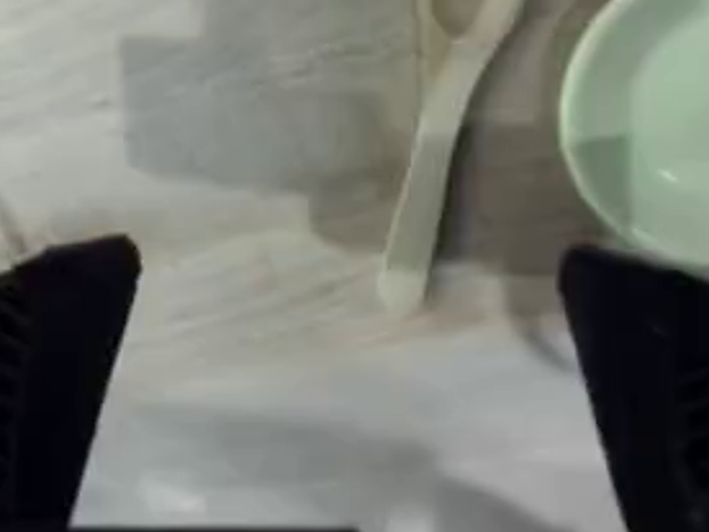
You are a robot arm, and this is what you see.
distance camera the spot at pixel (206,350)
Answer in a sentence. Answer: In camera coordinates, the spot at pixel (206,350) has a depth of 297 millimeters.
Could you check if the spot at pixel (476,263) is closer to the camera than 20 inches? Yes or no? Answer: yes
